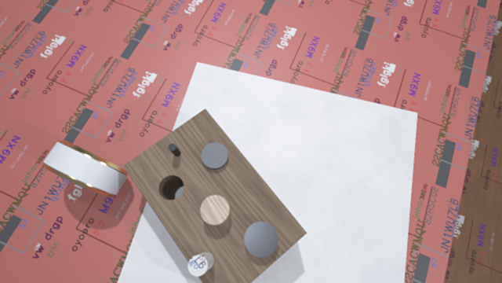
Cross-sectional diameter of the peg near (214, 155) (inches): 1.1
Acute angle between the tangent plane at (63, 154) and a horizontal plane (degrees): 10
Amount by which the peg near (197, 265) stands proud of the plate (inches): 2.0
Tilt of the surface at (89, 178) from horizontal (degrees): 40
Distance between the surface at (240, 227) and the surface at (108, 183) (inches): 6.1
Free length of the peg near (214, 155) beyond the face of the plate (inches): 0.3
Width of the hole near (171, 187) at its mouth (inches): 1.1
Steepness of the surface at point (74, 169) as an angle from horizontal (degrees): 17
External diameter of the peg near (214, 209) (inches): 1.1
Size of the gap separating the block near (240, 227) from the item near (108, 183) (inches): 0.4
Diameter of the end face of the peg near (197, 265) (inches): 0.6
